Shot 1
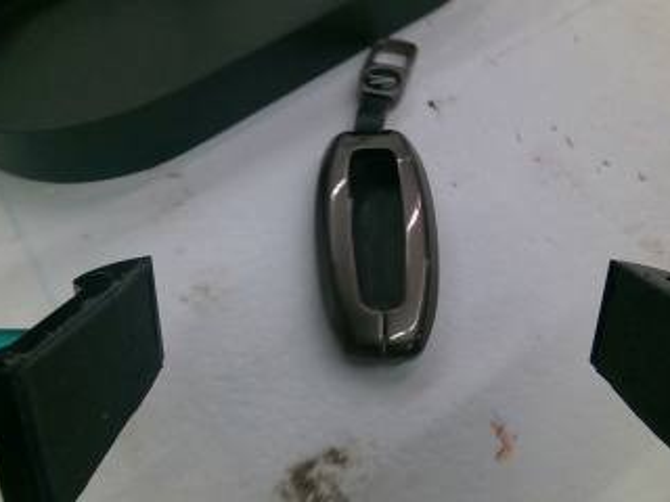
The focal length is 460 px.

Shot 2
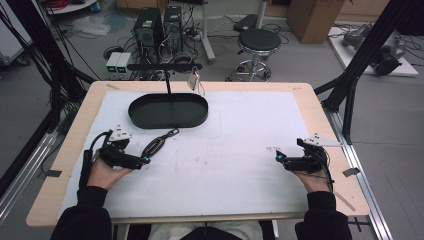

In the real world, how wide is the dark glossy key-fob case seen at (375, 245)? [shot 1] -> My estimate is 3.8cm.
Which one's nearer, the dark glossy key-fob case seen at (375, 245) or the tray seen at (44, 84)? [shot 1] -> The dark glossy key-fob case is closer to the camera.
